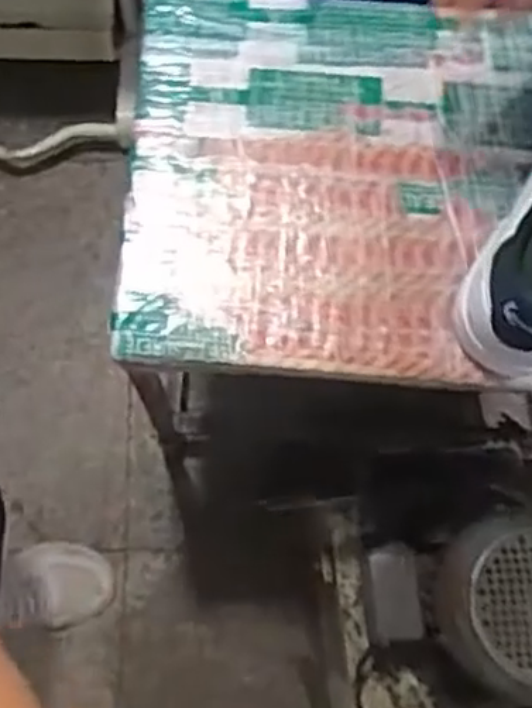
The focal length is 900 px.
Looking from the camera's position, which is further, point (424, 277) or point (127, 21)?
point (127, 21)

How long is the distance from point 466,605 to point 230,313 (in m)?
0.396

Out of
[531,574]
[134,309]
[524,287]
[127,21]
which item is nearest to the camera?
[524,287]

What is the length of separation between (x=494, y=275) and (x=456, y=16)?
25.9 cm

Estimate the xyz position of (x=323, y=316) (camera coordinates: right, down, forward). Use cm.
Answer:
(4.3, -3.1, 69.0)

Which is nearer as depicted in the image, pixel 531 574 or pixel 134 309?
pixel 134 309

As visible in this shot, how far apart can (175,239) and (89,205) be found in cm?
79.3

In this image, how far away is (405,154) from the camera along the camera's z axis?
720 millimetres

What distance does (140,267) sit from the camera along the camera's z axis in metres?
0.683

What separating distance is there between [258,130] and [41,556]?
81.0 centimetres

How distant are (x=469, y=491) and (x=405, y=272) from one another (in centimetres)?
68.2

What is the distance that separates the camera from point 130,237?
688mm

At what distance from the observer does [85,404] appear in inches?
55.63

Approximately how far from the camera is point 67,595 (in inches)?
51.38

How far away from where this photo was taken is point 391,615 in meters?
0.997

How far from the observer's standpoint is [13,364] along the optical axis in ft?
4.570

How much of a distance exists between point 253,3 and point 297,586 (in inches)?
34.51

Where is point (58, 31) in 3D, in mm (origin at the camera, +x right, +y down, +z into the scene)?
(-322, -500, 1314)

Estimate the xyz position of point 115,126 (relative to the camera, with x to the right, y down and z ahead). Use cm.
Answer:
(-24.5, -37.1, 140.9)

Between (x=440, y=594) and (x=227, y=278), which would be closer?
(x=227, y=278)

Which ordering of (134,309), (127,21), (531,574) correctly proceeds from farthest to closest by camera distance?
(127,21) → (531,574) → (134,309)

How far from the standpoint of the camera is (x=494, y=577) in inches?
35.42

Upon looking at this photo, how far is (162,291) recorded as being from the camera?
2.228ft
